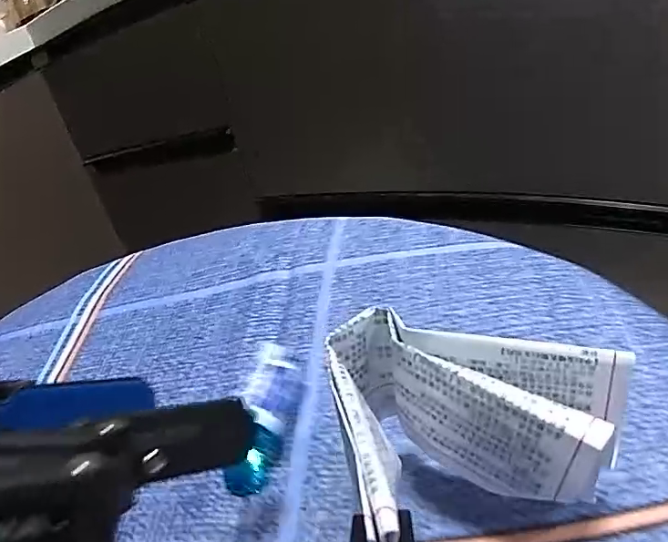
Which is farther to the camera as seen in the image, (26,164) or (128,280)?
(26,164)

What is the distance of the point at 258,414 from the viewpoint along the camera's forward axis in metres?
0.209

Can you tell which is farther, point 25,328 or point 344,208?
point 344,208

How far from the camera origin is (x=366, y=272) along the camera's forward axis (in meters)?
0.267

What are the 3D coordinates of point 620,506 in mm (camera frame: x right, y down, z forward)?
(81, 64, 133)

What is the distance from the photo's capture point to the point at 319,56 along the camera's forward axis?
0.650m

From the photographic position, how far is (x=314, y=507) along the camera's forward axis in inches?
6.52

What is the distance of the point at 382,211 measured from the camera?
0.746 metres

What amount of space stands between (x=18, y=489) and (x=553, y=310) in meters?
0.194

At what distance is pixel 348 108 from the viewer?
67.5 cm

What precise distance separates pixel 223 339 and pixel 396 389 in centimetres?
13.5

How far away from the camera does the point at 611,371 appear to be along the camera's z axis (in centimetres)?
11.6

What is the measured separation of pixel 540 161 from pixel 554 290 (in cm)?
42.8

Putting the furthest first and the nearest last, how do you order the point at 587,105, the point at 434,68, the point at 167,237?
the point at 167,237, the point at 434,68, the point at 587,105

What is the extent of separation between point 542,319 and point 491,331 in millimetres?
21

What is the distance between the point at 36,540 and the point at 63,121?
0.992 metres

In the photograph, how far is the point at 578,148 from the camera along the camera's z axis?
57.2 cm

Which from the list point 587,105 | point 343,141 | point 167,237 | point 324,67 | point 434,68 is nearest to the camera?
point 587,105

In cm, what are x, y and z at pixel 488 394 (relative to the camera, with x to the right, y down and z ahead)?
(3.5, 2.8, 12.2)

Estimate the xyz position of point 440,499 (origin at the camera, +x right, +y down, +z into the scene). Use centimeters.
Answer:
(3.2, 6.8, 15.5)

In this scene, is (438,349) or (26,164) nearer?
(438,349)

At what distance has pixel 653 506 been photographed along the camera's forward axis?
0.424ft

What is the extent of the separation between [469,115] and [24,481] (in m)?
0.607
